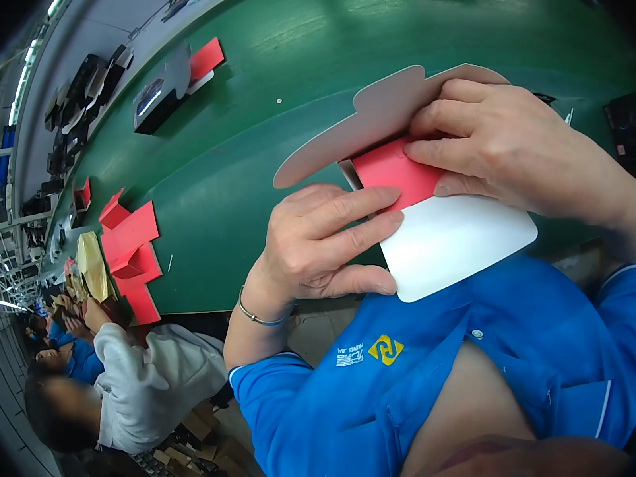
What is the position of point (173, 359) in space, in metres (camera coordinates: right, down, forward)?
(-0.412, 0.337, 0.539)

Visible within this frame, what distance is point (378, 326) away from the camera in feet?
0.708

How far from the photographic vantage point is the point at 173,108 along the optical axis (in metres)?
0.410

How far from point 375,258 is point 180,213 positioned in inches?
16.59

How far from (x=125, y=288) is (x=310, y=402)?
67.6 centimetres

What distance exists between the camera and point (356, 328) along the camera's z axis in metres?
0.228

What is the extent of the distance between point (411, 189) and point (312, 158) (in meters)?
0.076

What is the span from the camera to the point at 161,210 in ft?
1.479

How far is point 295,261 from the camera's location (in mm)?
153

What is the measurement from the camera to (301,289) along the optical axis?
0.171 m

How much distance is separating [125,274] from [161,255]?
0.731 ft

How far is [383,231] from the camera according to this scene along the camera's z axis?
0.523 feet

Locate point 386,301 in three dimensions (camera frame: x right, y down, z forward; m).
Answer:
(0.070, 0.063, 0.235)

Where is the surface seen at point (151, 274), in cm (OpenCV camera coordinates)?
(-40.9, 8.2, 49.1)

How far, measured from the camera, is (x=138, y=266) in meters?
0.500

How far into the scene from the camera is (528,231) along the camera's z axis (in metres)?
0.111

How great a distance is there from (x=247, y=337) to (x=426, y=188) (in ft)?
0.760
